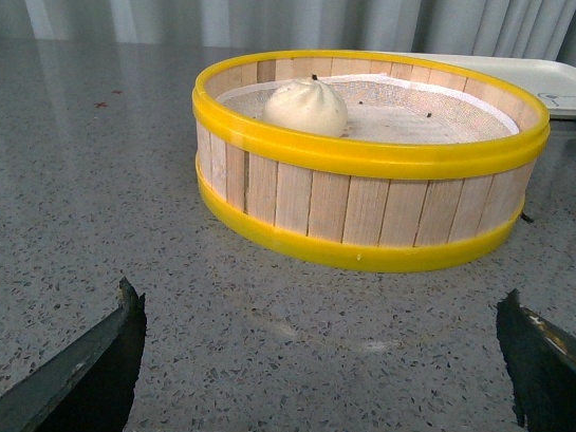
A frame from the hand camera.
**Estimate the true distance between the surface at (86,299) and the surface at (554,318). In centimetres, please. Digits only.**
21.1

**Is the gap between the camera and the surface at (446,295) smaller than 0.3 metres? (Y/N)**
Y

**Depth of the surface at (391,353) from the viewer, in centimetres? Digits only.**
16.9

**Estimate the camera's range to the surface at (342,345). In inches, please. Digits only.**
6.7

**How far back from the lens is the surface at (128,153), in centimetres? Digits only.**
32.0

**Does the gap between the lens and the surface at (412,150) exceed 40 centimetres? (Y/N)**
N

